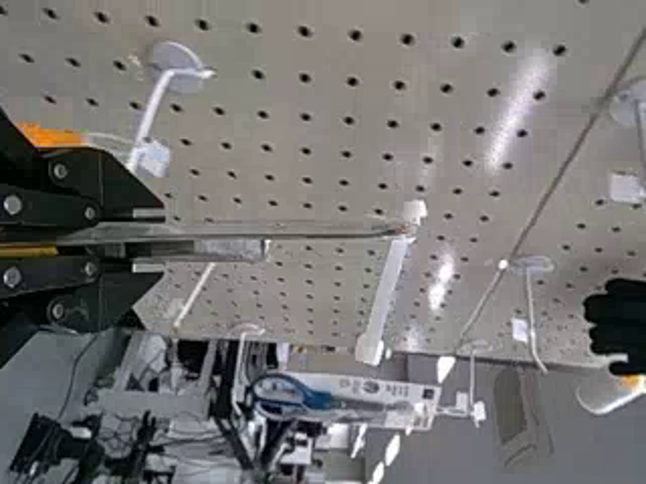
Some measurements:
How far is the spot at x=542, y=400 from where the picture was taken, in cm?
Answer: 284.0 centimetres
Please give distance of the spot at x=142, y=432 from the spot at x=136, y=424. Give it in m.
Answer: 0.161 metres
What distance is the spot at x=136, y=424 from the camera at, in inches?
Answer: 85.7 inches
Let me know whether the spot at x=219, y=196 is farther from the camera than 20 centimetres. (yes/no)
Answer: yes
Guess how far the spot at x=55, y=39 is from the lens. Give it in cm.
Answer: 26.4 centimetres
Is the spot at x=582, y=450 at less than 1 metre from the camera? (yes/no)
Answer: no
